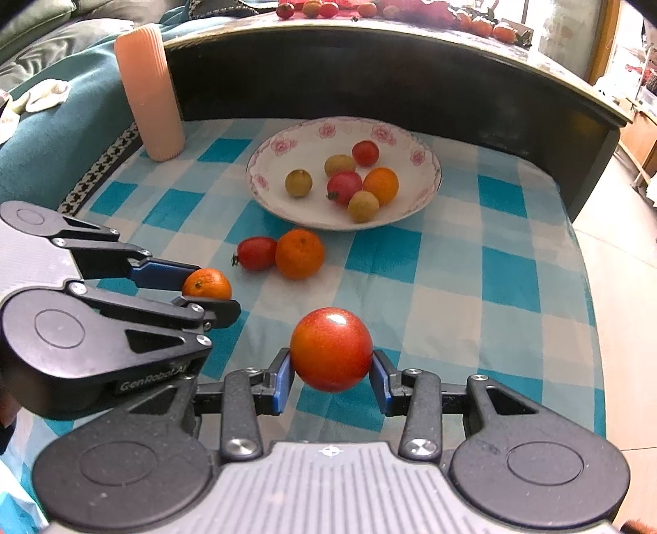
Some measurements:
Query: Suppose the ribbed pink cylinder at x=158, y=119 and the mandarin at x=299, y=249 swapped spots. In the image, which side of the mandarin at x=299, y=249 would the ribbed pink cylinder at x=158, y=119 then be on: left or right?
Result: Right
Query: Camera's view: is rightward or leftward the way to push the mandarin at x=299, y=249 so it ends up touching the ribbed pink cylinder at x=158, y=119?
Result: Leftward
